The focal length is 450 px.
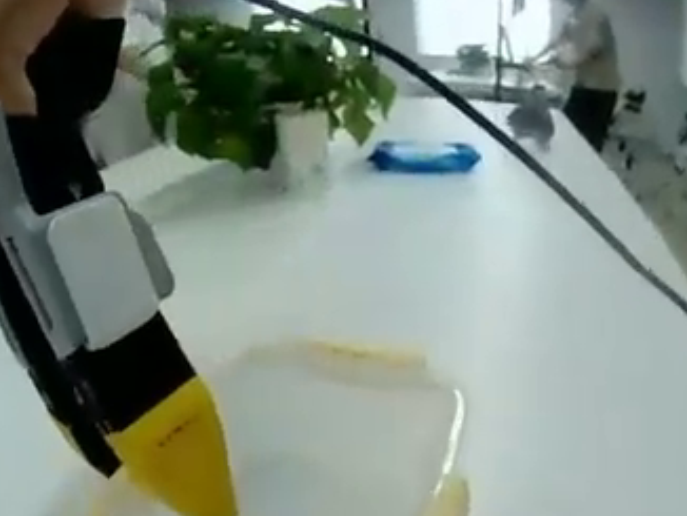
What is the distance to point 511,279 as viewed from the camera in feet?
1.27

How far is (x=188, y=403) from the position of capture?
10.0 cm

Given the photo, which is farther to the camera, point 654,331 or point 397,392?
point 654,331

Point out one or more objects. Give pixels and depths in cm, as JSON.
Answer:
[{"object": "white smooth pot", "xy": [302, 148], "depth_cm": 61.6}]

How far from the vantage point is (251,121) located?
0.59m

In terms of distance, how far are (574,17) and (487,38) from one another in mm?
917

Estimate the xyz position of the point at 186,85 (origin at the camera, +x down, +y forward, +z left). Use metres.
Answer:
(-0.243, 0.554, 0.207)

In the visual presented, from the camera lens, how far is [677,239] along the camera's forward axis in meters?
2.33

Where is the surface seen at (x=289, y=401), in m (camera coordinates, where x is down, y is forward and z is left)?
(0.088, 0.264, 0.033)

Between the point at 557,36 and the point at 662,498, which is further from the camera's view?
the point at 557,36

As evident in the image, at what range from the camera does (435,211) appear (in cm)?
54.8

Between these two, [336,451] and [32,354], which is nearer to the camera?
[32,354]

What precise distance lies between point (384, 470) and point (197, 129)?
55.8 cm

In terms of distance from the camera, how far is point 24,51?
9.0 cm

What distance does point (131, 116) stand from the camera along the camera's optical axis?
4.001 feet

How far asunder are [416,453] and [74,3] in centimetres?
25.5

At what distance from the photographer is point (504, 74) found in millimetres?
3356
